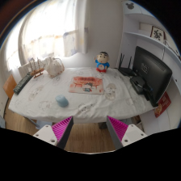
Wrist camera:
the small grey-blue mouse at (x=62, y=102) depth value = 40.0cm
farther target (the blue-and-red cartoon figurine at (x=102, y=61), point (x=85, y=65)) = Point (x=85, y=65)
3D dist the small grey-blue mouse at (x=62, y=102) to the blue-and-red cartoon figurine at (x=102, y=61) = 49.0cm
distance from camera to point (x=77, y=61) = 94.9cm
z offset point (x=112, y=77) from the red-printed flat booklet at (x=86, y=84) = 10.7cm
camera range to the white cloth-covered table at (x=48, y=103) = 41.0cm
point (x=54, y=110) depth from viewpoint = 38.4cm
